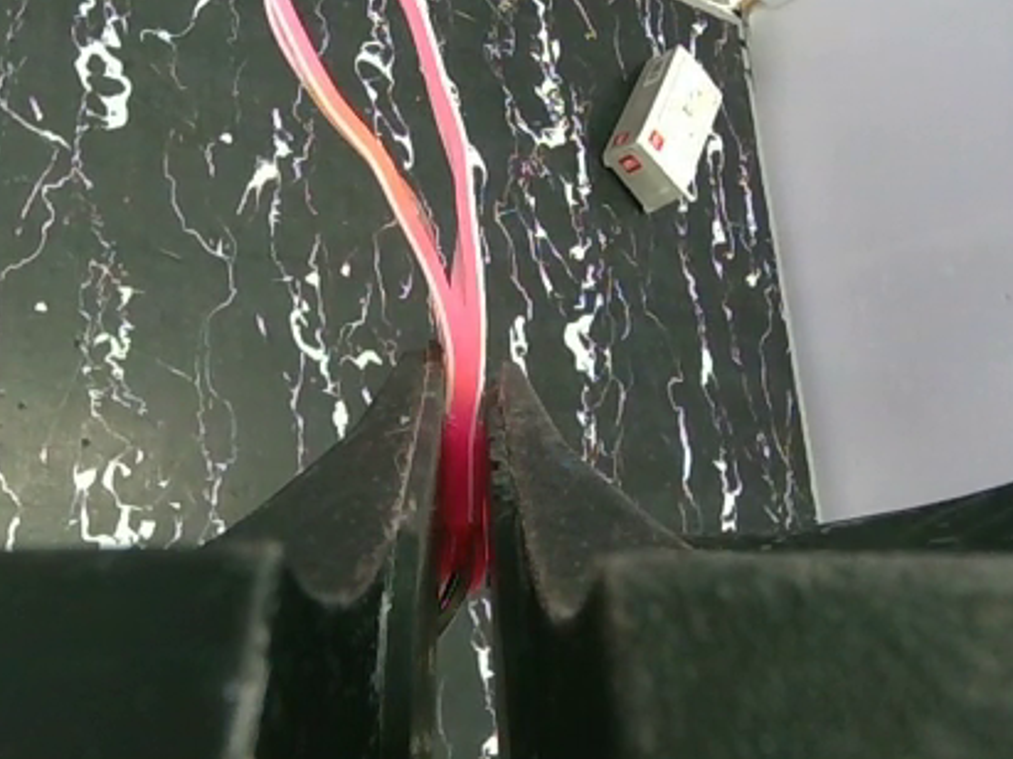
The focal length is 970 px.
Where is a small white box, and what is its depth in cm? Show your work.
Pixel: (661, 131)
Edge pixels: (626, 111), (704, 147)
Span in pixels = √((704 - 626)² + (147 - 111)²) = 86 px
Physical span ≈ 6.3 cm
Depth = focal length × physical span / span in pixels = 970 × 6.3 / 86 = 71.1 cm
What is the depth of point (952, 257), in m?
0.726
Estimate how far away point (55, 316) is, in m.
0.408
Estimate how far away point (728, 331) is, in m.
0.713
